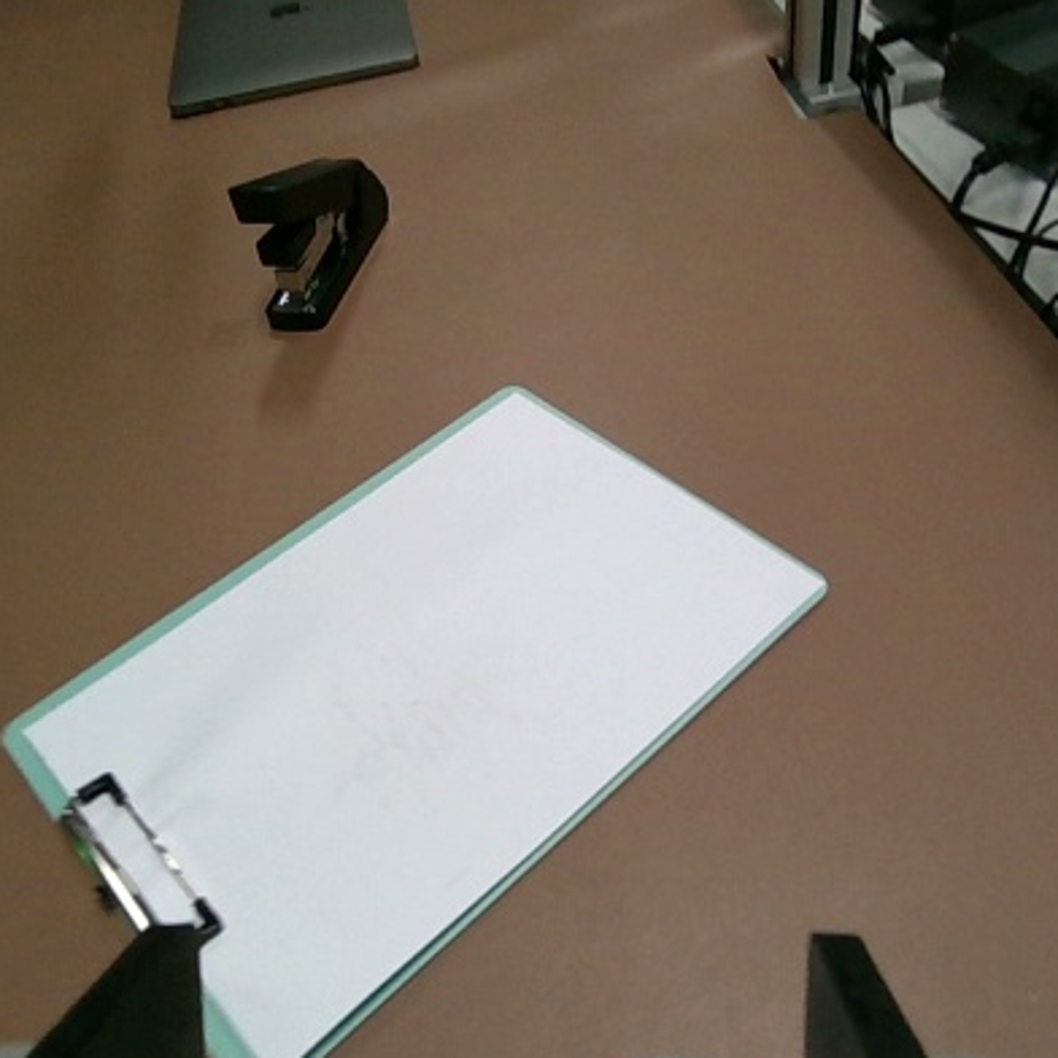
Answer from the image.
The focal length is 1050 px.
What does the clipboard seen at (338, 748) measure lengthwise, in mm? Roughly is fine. 305 millimetres
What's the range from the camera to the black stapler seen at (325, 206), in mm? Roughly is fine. 638 millimetres
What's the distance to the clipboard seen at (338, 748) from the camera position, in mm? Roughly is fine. 438 millimetres
